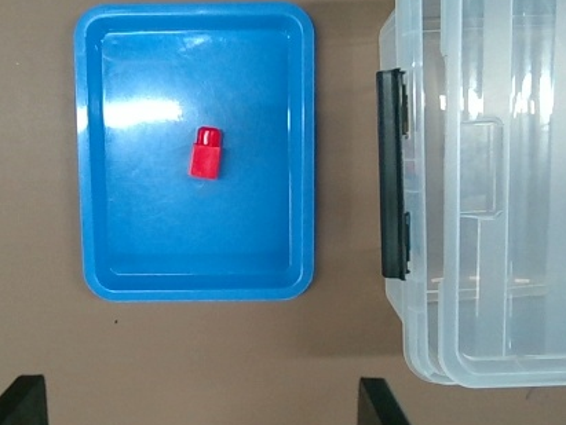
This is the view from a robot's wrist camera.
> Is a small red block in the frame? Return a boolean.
True
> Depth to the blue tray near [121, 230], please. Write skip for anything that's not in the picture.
61.6 cm.
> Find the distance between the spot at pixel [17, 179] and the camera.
59.9 cm.
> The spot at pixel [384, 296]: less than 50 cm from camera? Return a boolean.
False
